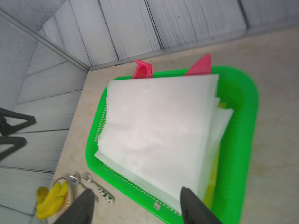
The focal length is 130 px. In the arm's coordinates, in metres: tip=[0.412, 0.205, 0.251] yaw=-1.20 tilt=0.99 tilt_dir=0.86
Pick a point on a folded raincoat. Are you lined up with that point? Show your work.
Folded raincoat: at (158, 126)
Where the gripper would land if lowered vertically: (188, 180)
Gap right in the picture ≈ -0.041 m
Gap up in the picture ≈ 0.087 m
Picture right, in the arm's axes = (cos(yaw), sin(yaw)) = (cos(-1.20), sin(-1.20)) = (0.362, -0.932)
Picture up, in the arm's axes = (-sin(yaw), cos(yaw)) = (0.932, 0.362)
Move = gap right × picture right + gap up × picture up = -0.041 × (0.362, -0.932) + 0.087 × (0.932, 0.362) = (0.066, 0.070) m
Target = tip + move = (0.412, 0.205) + (0.066, 0.070) = (0.478, 0.275) m
Length of the move = √(0.066² + 0.070²) = 0.096 m
Lined up (within 0.02 m)? 0.096 ≥ 0.02, so no
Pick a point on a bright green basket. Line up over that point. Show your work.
Bright green basket: at (247, 116)
Where the gripper would land if lowered vertically: (188, 180)
Gap right in the picture ≈ 0.093 m
Gap up in the picture ≈ 0.083 m
Picture right, in the arm's axes = (cos(yaw), sin(yaw)) = (cos(-1.20), sin(-1.20)) = (0.362, -0.932)
Picture up, in the arm's axes = (-sin(yaw), cos(yaw)) = (0.932, 0.362)
Move = gap right × picture right + gap up × picture up = 0.093 × (0.362, -0.932) + 0.083 × (0.932, 0.362) = (0.111, -0.057) m
Target = tip + move = (0.412, 0.205) + (0.111, -0.057) = (0.523, 0.148) m
Length of the move = √(0.111² + (-0.057)²) = 0.125 m
Lined up before the move (within 0.02 m)? 0.125 ≥ 0.02, so no
